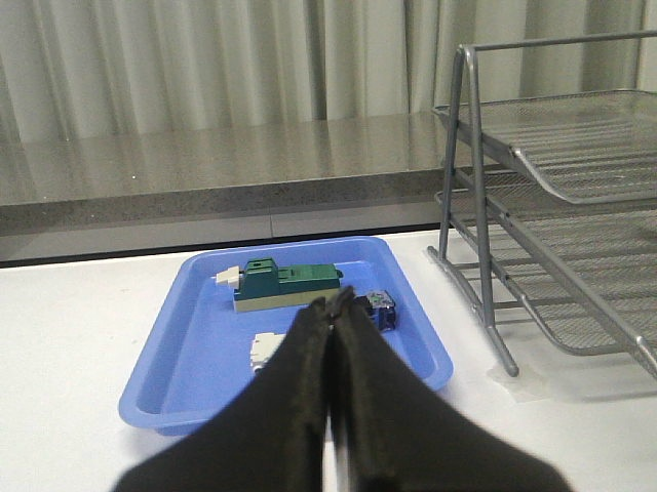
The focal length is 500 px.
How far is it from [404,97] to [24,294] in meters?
0.952

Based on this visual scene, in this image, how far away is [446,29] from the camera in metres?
1.225

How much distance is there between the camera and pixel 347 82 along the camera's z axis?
1278 millimetres

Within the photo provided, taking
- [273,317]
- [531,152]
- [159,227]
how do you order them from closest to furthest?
1. [531,152]
2. [273,317]
3. [159,227]

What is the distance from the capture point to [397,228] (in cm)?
77.1

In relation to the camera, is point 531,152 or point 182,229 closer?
point 531,152

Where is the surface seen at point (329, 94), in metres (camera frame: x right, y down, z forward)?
(-0.001, -0.324, 1.269)

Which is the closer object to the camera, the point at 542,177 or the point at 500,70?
the point at 542,177

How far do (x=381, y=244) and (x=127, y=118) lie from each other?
2.976 feet

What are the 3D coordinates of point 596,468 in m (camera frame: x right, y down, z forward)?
(0.178, 0.164, 0.337)

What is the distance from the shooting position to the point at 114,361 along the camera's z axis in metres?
0.500

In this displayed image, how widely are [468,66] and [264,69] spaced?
34.44 inches

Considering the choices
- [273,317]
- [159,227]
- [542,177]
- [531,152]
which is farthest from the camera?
[159,227]

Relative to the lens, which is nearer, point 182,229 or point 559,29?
point 182,229

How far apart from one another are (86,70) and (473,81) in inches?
42.64

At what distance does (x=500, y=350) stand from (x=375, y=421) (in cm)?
41.0

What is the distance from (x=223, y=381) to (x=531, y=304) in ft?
0.888

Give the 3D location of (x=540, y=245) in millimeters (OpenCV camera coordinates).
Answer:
(153, 16, 366)

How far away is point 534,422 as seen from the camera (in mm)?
380

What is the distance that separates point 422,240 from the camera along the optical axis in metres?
0.730

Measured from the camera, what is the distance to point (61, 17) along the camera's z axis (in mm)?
1163

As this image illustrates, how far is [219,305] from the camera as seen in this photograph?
58.3 cm

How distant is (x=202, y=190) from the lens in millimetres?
725
